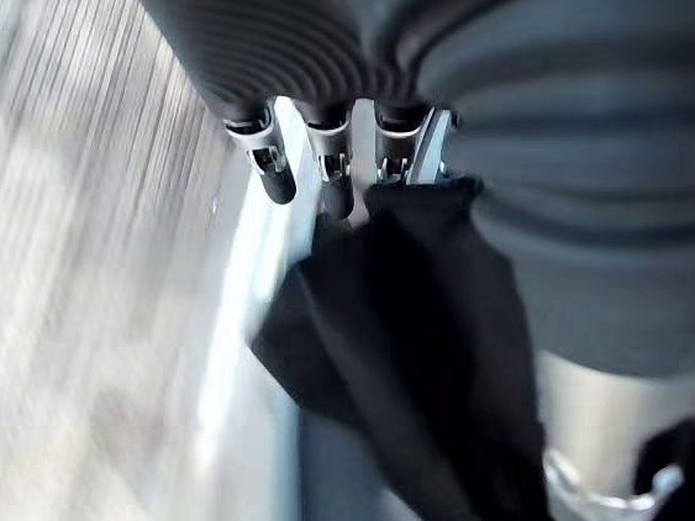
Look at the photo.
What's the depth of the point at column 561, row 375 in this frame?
Depth: 6.7 centimeters.
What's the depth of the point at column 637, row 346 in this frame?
Depth: 5.6 centimeters.
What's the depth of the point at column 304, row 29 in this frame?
Depth: 6.9 centimeters.
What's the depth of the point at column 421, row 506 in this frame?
Depth: 11.9 centimeters.
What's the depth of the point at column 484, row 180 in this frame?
Depth: 6.3 centimeters.
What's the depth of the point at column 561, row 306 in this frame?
Depth: 6.0 centimeters.
